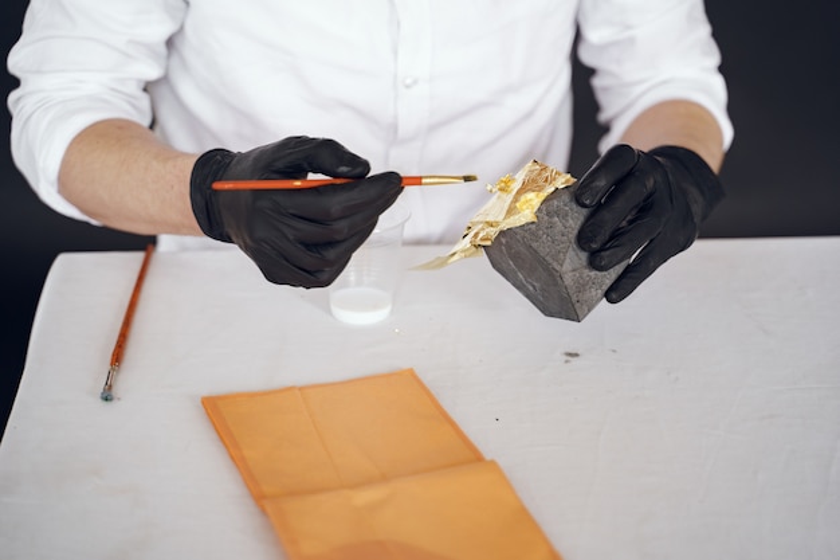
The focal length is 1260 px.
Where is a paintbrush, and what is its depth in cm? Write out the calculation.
Location: (337, 180)
Opposite edges: (214, 185), (477, 177)
Span in pixels = sqrt((477 - 214)^2 + (185 - 177)^2) = 263 px
Actual span ≈ 17.4 cm
Distance from the camera = focal length * actual span / span in pixels = 1260 * 17.4 / 263 = 83.4 cm
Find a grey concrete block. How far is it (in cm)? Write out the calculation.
Location: (552, 259)
Opposite edges: (532, 223), (583, 318)
Span in pixels = sqrt((583 - 532)^2 + (318 - 223)^2) = 108 px
Actual span ≈ 7.5 cm
Distance from the camera = focal length * actual span / span in pixels = 1260 * 7.5 / 108 = 87.5 cm
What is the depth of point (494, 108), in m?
1.11
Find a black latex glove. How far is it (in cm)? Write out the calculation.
Location: (293, 215)
Opposite edges: (191, 199), (379, 215)
Span in pixels = sqrt((379 - 191)^2 + (215 - 199)^2) = 189 px
Actual span ≈ 12.7 cm
Distance from the camera = focal length * actual span / span in pixels = 1260 * 12.7 / 189 = 84.7 cm
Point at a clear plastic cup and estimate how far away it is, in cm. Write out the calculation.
Location: (371, 273)
Opposite edges: (348, 322), (401, 204)
Span in pixels = sqrt((401 - 348)^2 + (322 - 204)^2) = 129 px
Actual span ≈ 9.8 cm
Distance from the camera = focal length * actual span / span in pixels = 1260 * 9.8 / 129 = 95.7 cm
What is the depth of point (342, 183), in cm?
84.2
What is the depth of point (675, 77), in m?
1.14
